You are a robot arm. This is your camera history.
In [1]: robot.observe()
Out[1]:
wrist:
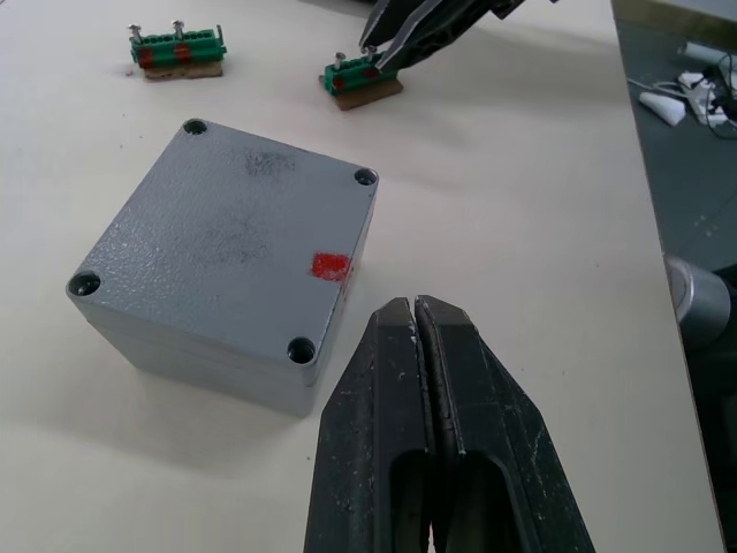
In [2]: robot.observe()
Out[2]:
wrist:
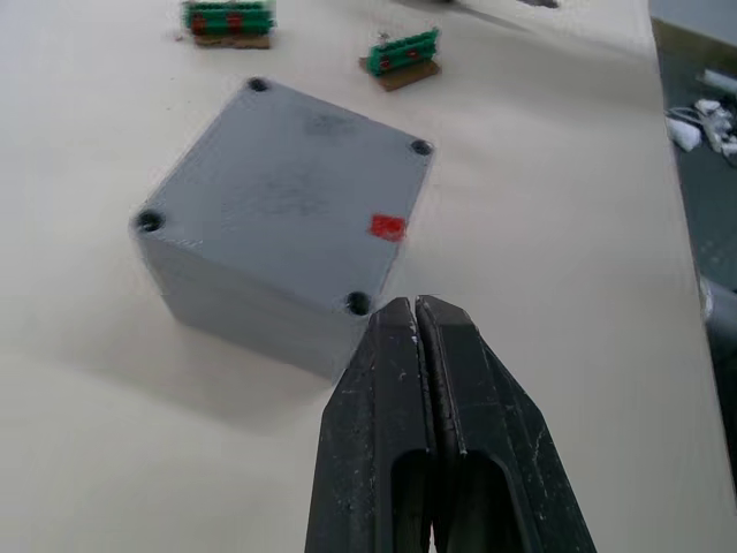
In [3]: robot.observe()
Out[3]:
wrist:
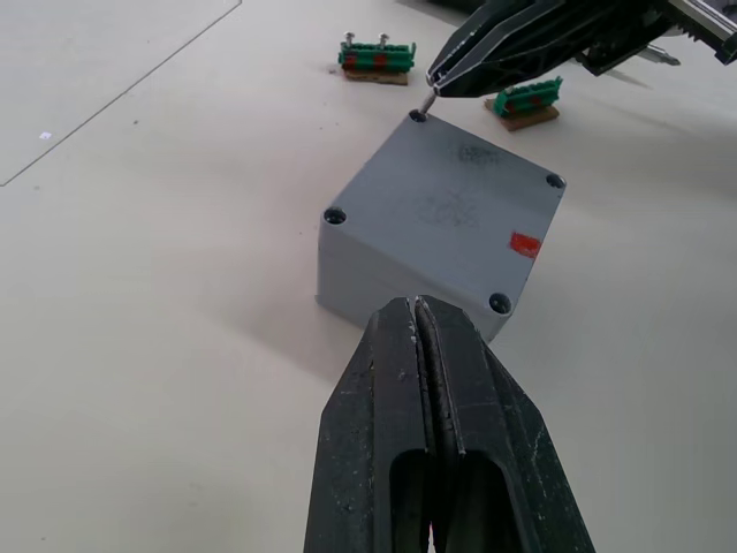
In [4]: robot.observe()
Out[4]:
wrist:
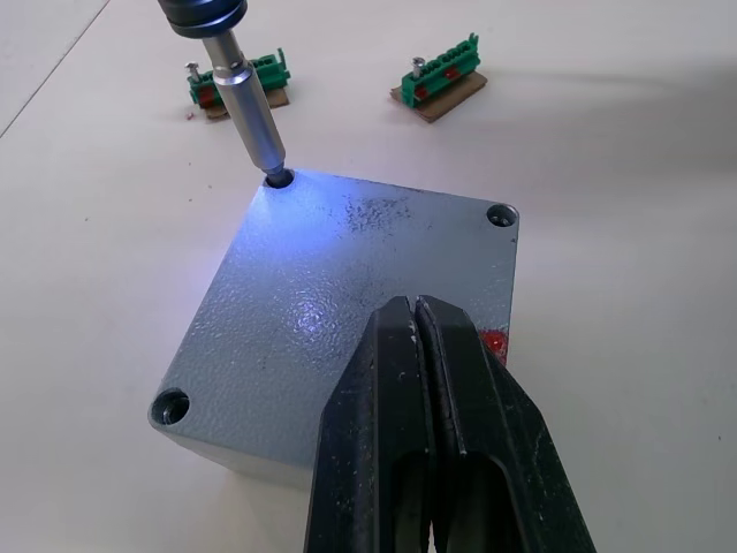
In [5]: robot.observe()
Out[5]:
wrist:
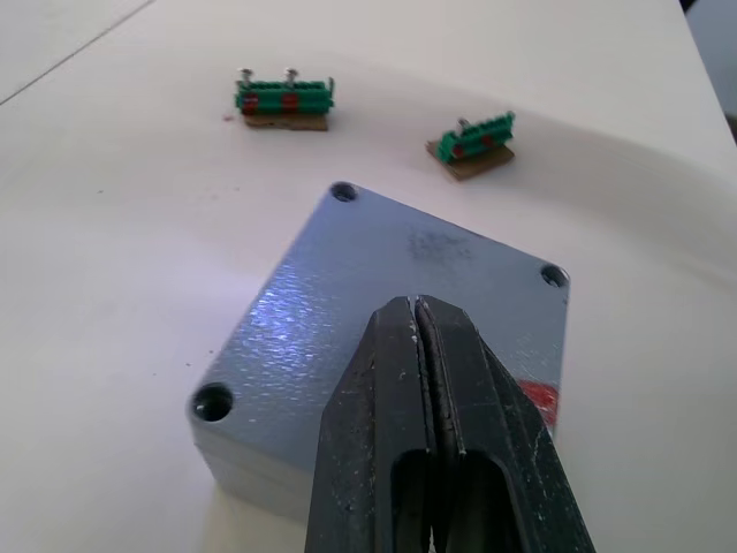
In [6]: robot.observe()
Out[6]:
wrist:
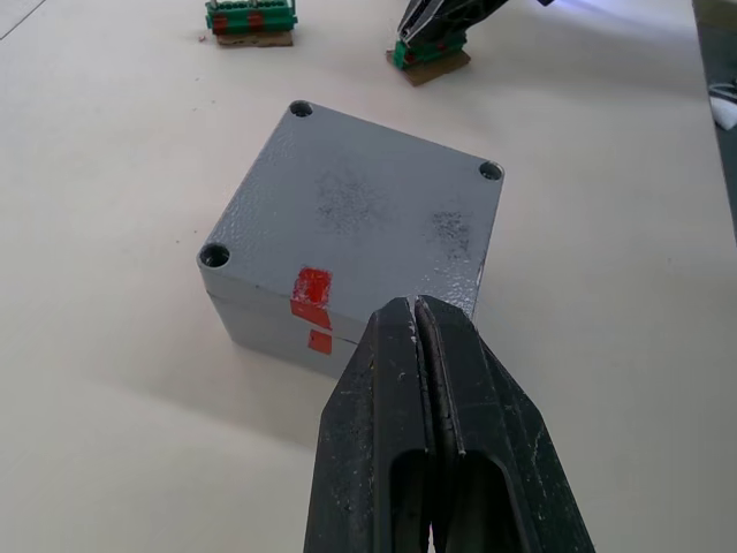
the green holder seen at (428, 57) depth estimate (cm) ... 24.6
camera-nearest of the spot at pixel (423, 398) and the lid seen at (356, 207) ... spot at pixel (423, 398)
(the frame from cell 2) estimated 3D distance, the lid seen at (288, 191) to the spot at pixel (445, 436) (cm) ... 9.2
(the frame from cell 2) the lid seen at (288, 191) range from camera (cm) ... 13.3
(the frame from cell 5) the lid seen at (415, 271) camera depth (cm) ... 11.8
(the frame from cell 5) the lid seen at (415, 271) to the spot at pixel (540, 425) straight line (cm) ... 6.0
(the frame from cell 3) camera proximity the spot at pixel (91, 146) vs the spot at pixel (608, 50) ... spot at pixel (608, 50)
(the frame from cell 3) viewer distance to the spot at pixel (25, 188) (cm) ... 21.1
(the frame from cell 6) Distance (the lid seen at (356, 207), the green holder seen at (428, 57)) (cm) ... 15.2
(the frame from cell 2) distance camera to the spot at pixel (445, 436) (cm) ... 6.1
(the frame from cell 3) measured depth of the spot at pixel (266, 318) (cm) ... 18.8
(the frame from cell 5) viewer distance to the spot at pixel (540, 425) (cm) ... 6.4
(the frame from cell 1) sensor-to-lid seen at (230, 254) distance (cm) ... 12.9
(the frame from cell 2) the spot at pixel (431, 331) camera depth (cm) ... 7.9
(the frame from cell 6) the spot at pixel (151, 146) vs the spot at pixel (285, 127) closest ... spot at pixel (285, 127)
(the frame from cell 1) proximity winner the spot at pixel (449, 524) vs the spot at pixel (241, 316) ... spot at pixel (449, 524)
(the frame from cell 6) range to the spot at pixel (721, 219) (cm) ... 23.9
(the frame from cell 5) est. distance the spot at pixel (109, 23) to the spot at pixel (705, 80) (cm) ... 45.2
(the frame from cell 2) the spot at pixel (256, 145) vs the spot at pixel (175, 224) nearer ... spot at pixel (175, 224)
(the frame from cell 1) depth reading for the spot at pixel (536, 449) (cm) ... 6.1
